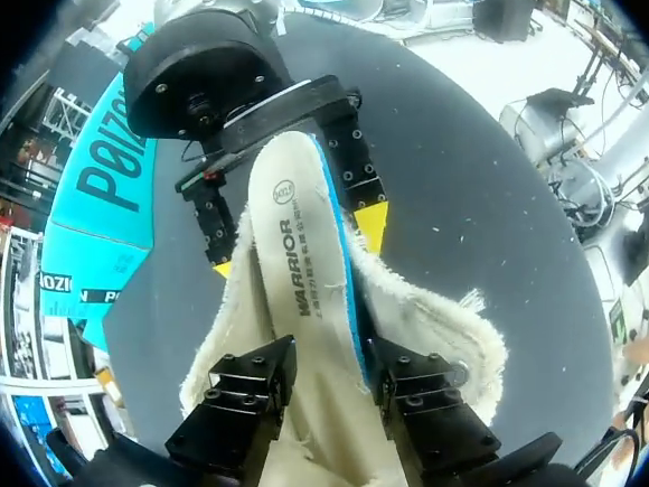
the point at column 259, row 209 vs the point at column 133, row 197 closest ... The point at column 259, row 209
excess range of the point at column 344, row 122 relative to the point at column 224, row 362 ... 4 centimeters
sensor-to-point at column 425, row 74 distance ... 17 centimeters
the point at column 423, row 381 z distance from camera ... 7 centimeters
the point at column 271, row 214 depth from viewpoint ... 12 centimeters
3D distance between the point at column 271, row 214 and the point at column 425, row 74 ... 21 centimeters
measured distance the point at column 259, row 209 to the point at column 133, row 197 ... 25 centimeters
